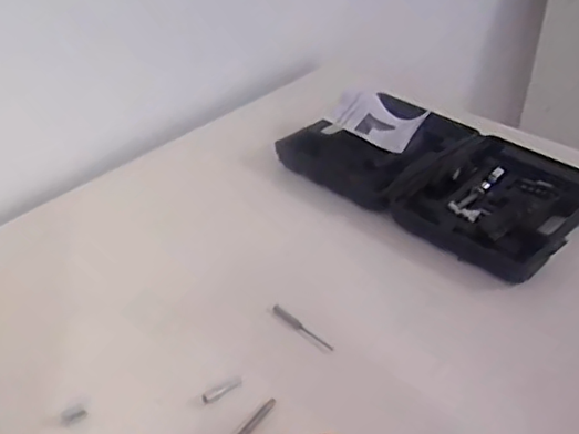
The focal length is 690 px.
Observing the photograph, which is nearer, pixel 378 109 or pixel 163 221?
pixel 163 221

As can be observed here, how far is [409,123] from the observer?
0.83m

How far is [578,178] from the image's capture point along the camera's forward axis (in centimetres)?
74.0

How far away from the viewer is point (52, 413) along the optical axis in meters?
0.53

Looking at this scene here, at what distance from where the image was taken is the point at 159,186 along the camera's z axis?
0.76 meters

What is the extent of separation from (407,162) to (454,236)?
0.13m

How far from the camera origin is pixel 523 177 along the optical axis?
765 mm

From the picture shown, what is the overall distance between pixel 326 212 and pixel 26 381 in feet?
1.13

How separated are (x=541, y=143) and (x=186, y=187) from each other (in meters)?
0.42

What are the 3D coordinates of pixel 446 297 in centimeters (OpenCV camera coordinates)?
(15.1, 7.7, 65.4)

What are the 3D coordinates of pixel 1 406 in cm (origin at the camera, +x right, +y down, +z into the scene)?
(-22.0, 14.5, 53.0)

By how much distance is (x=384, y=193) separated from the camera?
74.9 centimetres

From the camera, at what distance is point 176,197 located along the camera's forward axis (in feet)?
2.48

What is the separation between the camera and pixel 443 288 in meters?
0.66

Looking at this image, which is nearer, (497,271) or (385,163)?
(497,271)

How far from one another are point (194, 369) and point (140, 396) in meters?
0.05

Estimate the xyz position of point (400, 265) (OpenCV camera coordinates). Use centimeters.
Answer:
(10.9, 4.8, 67.5)

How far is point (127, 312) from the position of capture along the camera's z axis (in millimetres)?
609

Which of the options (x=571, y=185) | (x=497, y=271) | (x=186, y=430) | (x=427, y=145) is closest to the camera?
(x=186, y=430)

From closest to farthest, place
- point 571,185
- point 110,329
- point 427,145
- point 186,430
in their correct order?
point 186,430, point 110,329, point 571,185, point 427,145

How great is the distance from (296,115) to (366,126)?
3.95 inches

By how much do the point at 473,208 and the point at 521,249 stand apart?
0.07 metres

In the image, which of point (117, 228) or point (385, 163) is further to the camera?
point (385, 163)
